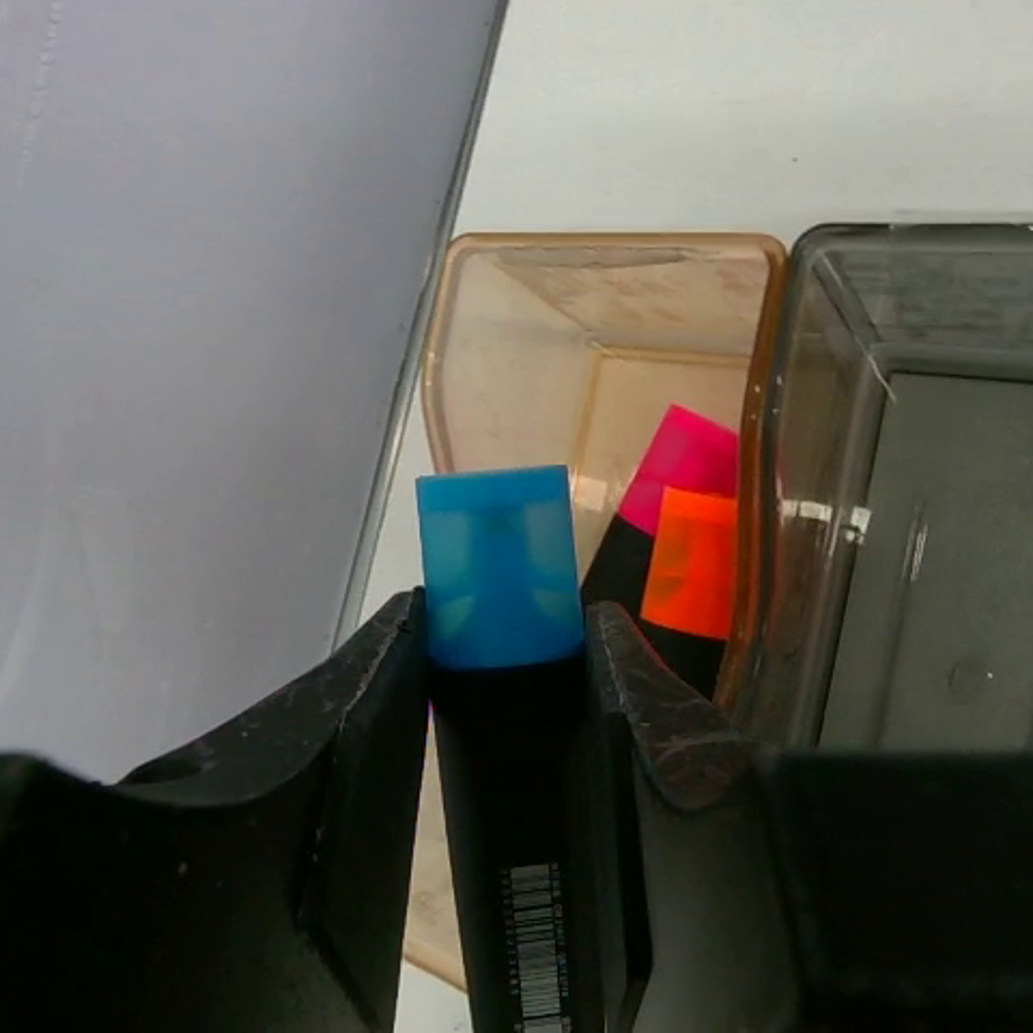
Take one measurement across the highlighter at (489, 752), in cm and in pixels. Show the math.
Real span ≈ 2.2 cm
Endpoints: (439, 756), (570, 748)
Apparent span = sqrt((570 - 439)^2 + (756 - 748)^2) = 131 px
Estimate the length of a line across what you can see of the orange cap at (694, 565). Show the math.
Real span ≈ 3.3 cm
Endpoints: (683, 631), (706, 495)
Apparent span = sqrt((706 - 683)^2 + (631 - 495)^2) = 138 px
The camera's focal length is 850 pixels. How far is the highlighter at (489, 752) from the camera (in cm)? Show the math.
Depth = focal length * real span / apparent span = 850 * 2.2 / 131 = 14.3 cm
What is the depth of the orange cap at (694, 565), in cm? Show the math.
Depth = focal length * real span / apparent span = 850 * 3.3 / 138 = 20.3 cm
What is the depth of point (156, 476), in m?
0.256
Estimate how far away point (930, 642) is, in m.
0.195
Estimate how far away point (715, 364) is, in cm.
22.7
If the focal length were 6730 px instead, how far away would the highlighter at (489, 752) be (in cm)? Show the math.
Depth = focal length * real span / apparent span = 6730 * 2.2 / 131 = 113.0 cm
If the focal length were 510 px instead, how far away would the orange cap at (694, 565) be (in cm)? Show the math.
Depth = focal length * real span / apparent span = 510 * 3.3 / 138 = 12.2 cm
